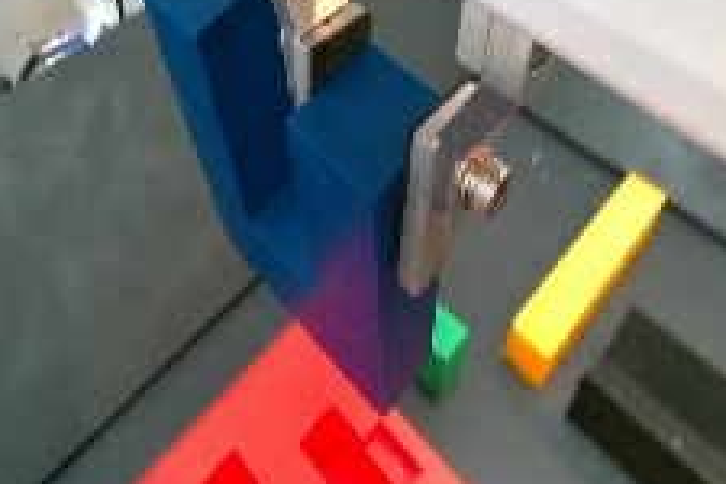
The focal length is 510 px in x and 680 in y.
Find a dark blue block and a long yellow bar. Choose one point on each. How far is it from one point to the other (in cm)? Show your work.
Dark blue block: at (314, 198), depth ~ 14.8 cm
Long yellow bar: at (546, 327), depth ~ 41.4 cm
Offset across the image ~ 17.9 cm
Depth offset = 41.4 - 14.8 = 26.6 cm
Distance = sqrt(offset across the image**2 + depth offset**2) = sqrt(17.9**2 + 26.6**2) = 32.1 cm
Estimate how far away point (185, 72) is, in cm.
17.9
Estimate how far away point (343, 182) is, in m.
0.13
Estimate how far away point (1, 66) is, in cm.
69.2
